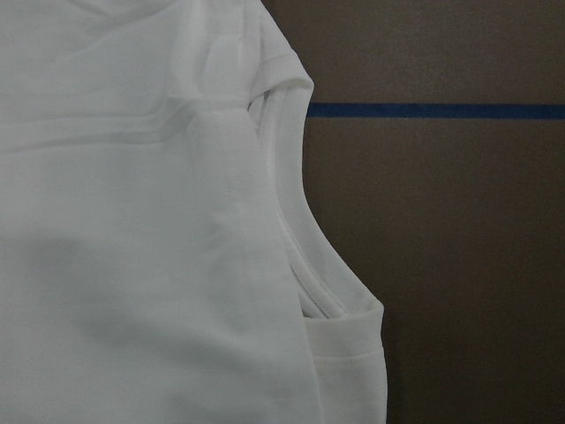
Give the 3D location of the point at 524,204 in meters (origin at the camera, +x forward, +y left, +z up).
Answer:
(0.240, -0.142, 0.004)

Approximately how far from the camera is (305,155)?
0.25 meters

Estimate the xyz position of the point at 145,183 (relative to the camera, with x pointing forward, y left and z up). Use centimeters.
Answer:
(25.4, 8.6, 1.7)

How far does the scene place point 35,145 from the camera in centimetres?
26.7

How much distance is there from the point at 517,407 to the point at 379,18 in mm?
248

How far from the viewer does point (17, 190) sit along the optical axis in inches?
10.17

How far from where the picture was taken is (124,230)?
247mm

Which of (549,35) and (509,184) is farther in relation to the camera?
(549,35)

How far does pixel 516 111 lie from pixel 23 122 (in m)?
0.32

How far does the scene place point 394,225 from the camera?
240 mm

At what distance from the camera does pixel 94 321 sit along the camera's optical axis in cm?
23.3

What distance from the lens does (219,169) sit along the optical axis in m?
0.24

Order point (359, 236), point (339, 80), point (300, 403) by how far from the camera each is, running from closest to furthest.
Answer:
point (300, 403) → point (359, 236) → point (339, 80)

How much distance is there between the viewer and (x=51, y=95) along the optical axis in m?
0.28

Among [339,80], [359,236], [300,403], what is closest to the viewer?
[300,403]

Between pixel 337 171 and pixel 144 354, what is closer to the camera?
pixel 144 354

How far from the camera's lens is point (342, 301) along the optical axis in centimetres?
22.9

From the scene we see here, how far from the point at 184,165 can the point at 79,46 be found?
12.5 centimetres

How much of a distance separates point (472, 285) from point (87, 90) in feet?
0.90

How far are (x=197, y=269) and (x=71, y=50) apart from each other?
0.18 meters

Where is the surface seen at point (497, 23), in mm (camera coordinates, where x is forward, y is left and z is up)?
(272, -143, 125)

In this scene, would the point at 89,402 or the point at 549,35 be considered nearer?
the point at 89,402

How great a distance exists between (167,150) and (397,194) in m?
0.15
